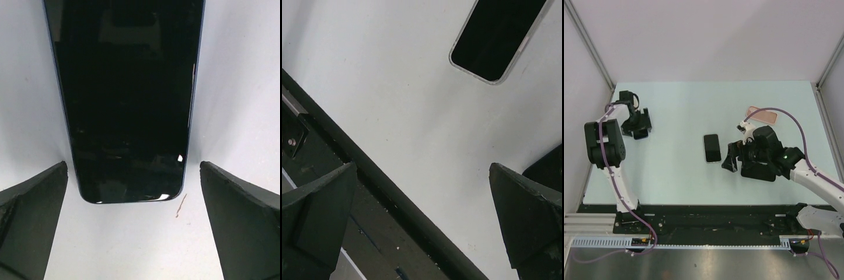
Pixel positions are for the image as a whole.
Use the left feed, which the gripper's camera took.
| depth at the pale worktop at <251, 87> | 13.1 cm |
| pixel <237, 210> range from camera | 9.8 cm |
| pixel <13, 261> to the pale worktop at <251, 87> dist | 14.2 cm |
